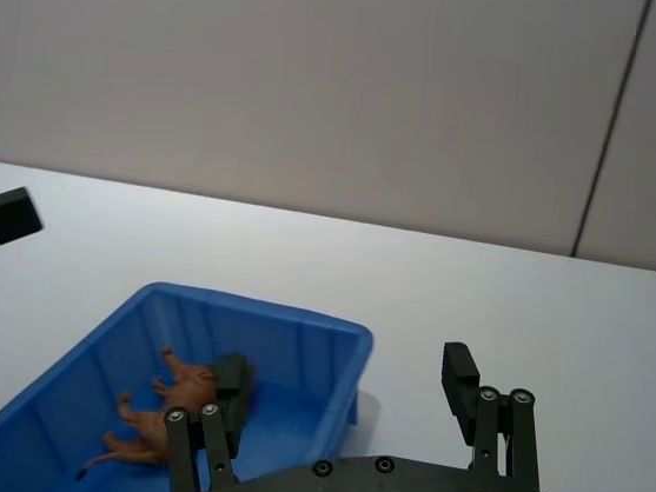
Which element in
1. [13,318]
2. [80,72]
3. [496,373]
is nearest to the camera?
[496,373]

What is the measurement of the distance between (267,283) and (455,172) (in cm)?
23.8

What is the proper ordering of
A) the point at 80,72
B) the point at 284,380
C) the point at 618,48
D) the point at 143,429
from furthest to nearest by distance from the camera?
1. the point at 80,72
2. the point at 618,48
3. the point at 284,380
4. the point at 143,429

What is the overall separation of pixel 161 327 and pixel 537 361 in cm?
30.4

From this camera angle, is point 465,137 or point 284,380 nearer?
point 284,380

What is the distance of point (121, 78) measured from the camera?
0.597 m

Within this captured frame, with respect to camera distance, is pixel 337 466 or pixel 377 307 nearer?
pixel 337 466

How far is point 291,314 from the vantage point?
0.318m

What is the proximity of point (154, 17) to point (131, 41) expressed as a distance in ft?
0.164

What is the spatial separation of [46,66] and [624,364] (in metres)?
0.760

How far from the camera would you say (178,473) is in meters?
0.122

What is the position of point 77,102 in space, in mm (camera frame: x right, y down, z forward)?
(-350, -200, 645)

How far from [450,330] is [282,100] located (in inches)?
12.58

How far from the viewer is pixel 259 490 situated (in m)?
0.101

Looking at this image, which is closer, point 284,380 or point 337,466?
point 337,466

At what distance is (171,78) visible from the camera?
1.879 feet

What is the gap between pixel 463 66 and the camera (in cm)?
45.3

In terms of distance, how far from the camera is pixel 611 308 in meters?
0.431

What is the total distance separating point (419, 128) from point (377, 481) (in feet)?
1.469

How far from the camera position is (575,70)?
1.378ft

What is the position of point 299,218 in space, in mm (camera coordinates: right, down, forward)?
(-35, -35, 585)

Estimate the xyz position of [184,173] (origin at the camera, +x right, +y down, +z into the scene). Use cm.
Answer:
(-20.0, -10.1, 64.6)

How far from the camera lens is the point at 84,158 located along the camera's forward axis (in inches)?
27.43
